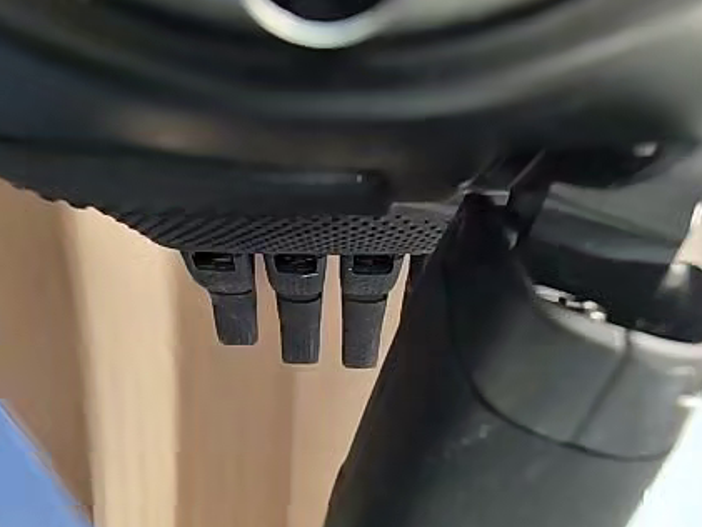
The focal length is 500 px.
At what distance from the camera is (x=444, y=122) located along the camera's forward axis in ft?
0.201

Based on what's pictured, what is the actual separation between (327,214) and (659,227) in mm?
42

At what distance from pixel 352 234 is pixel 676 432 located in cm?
5.6

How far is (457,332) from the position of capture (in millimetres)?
71

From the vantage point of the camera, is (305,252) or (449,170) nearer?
(449,170)

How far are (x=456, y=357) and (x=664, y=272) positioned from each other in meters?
0.028

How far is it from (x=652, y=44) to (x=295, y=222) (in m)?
0.056

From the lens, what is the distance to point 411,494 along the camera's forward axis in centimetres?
7.9

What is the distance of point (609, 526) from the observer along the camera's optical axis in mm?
70

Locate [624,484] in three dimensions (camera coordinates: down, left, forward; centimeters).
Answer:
(3.0, -3.8, 6.7)

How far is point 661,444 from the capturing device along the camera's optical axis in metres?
0.065

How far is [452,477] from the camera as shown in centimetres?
7.5

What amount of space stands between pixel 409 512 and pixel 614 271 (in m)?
0.049

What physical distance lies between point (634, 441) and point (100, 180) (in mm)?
75

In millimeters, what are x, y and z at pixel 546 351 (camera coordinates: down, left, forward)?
(11, -24, 63)

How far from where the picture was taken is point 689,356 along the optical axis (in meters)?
0.061

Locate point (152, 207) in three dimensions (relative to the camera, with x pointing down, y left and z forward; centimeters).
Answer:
(-0.7, 2.6, 6.9)

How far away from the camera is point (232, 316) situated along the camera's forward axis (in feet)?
0.486

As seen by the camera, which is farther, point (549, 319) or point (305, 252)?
point (305, 252)

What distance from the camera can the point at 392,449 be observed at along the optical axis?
0.266ft
